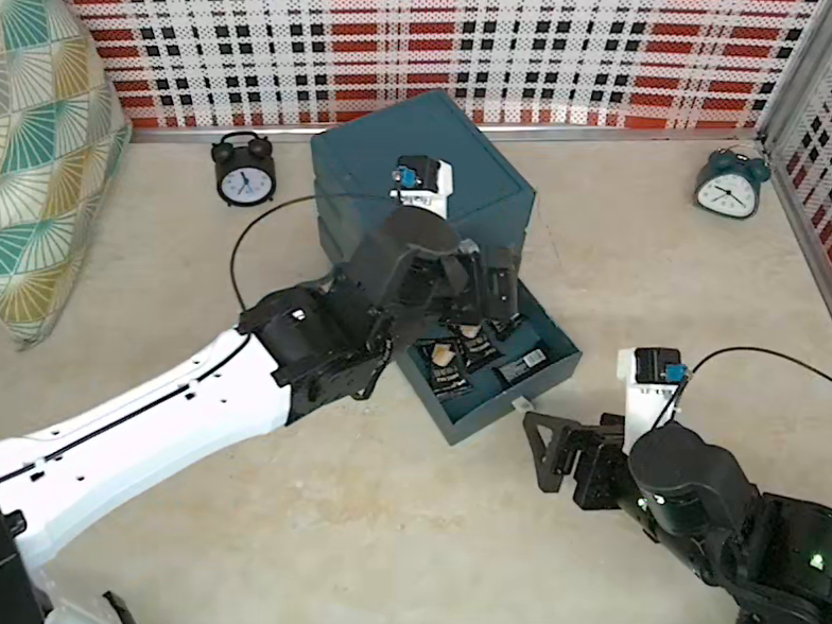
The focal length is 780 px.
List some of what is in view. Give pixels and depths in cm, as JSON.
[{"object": "teal alarm clock", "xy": [731, 182], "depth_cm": 109.2}]
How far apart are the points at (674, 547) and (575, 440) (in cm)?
11.0
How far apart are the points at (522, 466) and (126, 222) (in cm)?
67.9
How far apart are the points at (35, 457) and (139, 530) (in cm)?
47.8
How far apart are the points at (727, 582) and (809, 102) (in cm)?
87.2
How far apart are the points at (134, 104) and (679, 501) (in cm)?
101.2
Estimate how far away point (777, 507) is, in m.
0.58
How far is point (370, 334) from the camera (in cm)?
55.7
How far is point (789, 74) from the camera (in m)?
1.18
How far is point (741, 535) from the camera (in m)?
0.55
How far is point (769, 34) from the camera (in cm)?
114.7
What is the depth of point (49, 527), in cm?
42.4
